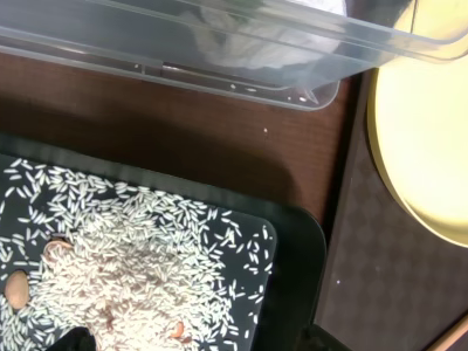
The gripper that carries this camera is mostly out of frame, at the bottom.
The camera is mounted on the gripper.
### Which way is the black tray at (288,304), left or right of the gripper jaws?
Right, judging by the image.

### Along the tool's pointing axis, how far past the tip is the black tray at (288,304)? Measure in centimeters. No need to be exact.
I'd say 11 cm.

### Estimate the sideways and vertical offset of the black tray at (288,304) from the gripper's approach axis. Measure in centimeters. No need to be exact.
It's 6 cm to the right and 8 cm down.

